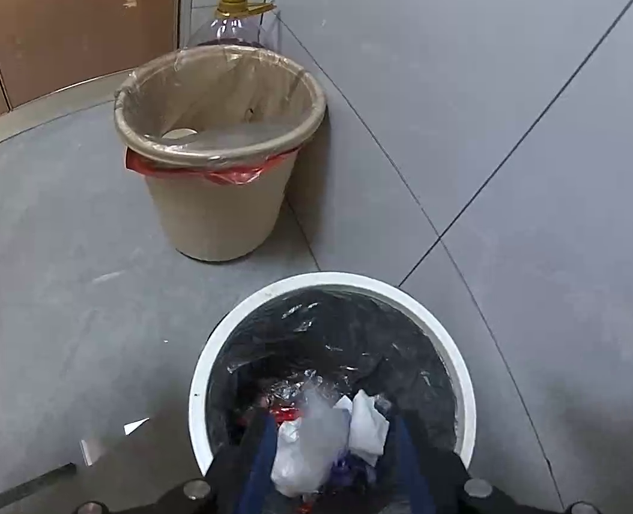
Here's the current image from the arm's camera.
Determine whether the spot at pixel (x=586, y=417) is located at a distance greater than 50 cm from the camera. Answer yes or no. No
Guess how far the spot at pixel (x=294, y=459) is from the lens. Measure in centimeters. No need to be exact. 33 cm
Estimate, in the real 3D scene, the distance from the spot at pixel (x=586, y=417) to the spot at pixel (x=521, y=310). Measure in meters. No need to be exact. 0.10 m
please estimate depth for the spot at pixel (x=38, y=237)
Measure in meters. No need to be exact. 0.57 m
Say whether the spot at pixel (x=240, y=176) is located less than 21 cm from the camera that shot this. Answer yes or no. No
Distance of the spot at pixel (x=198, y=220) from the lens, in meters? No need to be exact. 0.50 m
